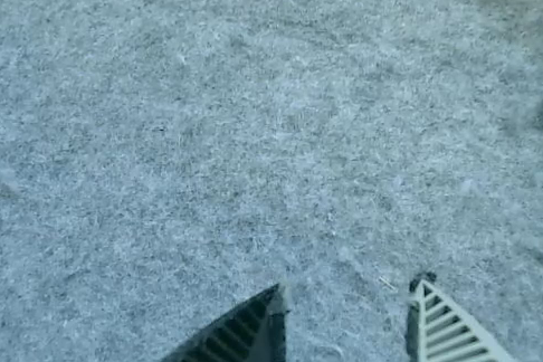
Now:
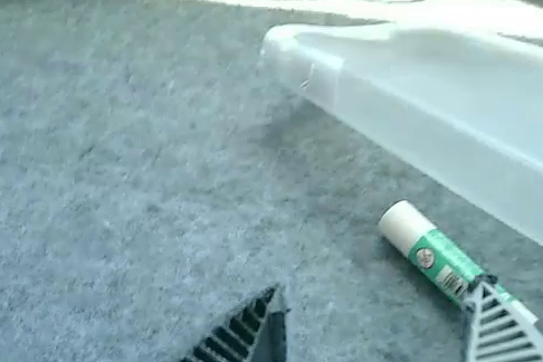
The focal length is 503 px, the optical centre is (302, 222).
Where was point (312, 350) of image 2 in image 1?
[436, 238]
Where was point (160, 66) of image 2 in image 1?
out of view
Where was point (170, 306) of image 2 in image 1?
[256, 165]
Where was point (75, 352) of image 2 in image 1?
[143, 208]
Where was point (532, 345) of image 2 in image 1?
on the gripper
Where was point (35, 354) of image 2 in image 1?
[99, 205]
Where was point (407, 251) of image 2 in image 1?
out of view
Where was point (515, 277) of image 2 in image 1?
out of view
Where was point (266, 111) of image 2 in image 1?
out of view
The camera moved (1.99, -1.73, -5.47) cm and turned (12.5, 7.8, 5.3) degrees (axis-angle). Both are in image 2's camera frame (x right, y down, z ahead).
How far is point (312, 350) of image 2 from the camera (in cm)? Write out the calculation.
In image 1: (436, 238)
Lens distortion: small
Corrected for the turn = (436, 238) rotated by (-12.5, -7.8, -5.3) degrees = (373, 339)
Parallax in x = 373 - 312 = 61 px
Pixels from centre = 373 - 302 = 71 px
Depth = (focal length * move right - pixels from centre * move ahead) / parallax = (503 * 1.99 - 71 * (-5.47)) / 61 = (1000.97 - (-388.37)) / 61 = 1389.34 / 61 = 22.8 cm
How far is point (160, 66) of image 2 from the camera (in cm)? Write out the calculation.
In image 1: out of view, so can't triangulate
Depth ≈ 33.8 cm
